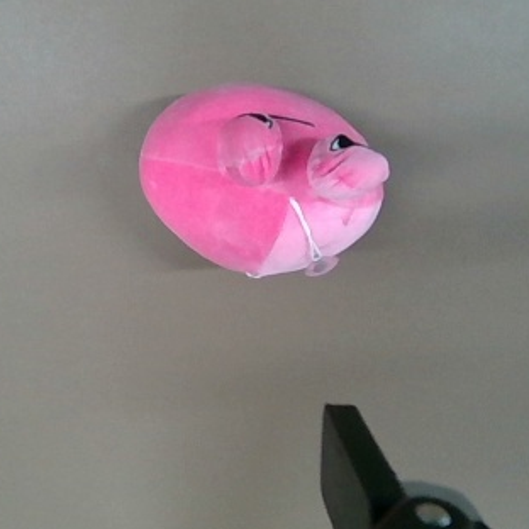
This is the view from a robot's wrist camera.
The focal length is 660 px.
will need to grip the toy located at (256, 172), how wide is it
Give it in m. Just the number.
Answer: 0.165
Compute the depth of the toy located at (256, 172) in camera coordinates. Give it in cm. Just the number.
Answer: 40.7
